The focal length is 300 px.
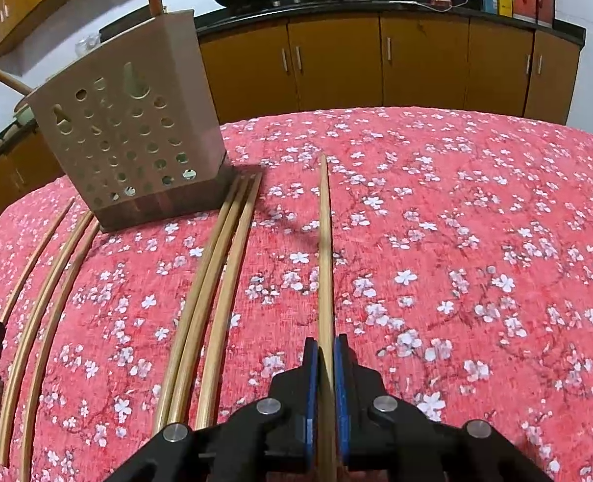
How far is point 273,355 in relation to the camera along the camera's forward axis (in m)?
0.127

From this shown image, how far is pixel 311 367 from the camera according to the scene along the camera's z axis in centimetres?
9.4

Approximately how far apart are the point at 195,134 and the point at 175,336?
0.122 metres

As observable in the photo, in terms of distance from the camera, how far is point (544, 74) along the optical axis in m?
0.961

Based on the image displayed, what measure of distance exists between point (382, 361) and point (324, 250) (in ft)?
0.231

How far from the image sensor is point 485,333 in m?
0.113

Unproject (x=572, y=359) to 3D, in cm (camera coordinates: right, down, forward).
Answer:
(12.9, 5.3, 8.9)

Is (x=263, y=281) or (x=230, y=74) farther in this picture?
(x=230, y=74)

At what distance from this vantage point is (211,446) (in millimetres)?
64

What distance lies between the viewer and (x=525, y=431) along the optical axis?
0.076m

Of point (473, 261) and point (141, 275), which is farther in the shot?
point (141, 275)

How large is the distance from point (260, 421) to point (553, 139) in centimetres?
39.3

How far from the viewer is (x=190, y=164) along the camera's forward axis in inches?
7.62

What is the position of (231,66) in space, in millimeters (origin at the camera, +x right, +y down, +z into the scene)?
(-290, -740, 1112)

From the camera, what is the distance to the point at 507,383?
0.093 m

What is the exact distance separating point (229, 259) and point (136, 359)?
77 mm

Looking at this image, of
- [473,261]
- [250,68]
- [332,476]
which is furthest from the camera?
[250,68]

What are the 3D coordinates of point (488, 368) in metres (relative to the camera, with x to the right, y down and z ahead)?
(0.081, 0.053, 0.101)

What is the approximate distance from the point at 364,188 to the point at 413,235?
5.5 cm

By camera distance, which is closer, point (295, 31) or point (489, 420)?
point (489, 420)

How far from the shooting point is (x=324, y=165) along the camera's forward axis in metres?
0.233

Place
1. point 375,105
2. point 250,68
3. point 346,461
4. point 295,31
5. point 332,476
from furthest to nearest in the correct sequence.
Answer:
point 375,105 → point 250,68 → point 295,31 → point 332,476 → point 346,461

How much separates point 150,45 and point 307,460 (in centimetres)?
19.8
